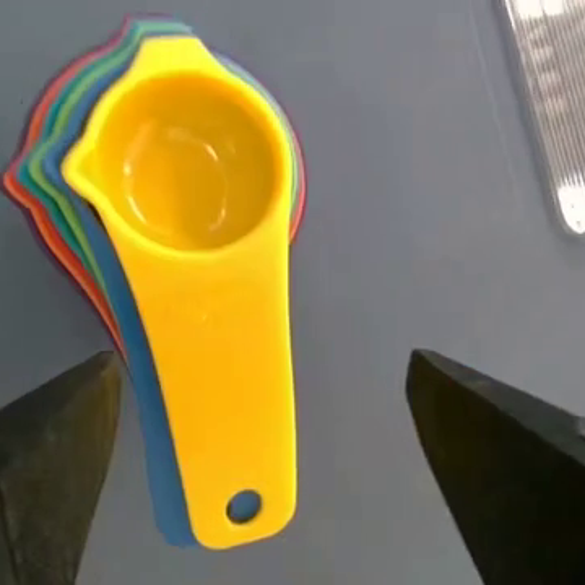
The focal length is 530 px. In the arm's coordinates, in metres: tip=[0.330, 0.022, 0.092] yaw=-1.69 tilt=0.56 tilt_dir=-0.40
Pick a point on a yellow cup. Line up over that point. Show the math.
Yellow cup: at (197, 228)
Going straight down, the gripper lands at: (255, 386)
Offset right in the picture ≈ -0.014 m
Offset up in the picture ≈ 0.041 m
Picture right, in the arm's axes = (cos(yaw), sin(yaw)) = (cos(-1.69), sin(-1.69)) = (-0.119, -0.993)
Picture up, in the arm's axes = (-sin(yaw), cos(yaw)) = (0.993, -0.119)
Move = offset right × picture right + offset up × picture up = -0.014 × (-0.119, -0.993) + 0.041 × (0.993, -0.119) = (0.042, 0.009) m
New position = tip + move = (0.330, 0.022) + (0.042, 0.009) = (0.372, 0.031) m
Distance to move = √(0.042² + 0.009²) = 0.043 m
Lined up before the move (within 0.02 m)? 0.043 ≥ 0.02, so no
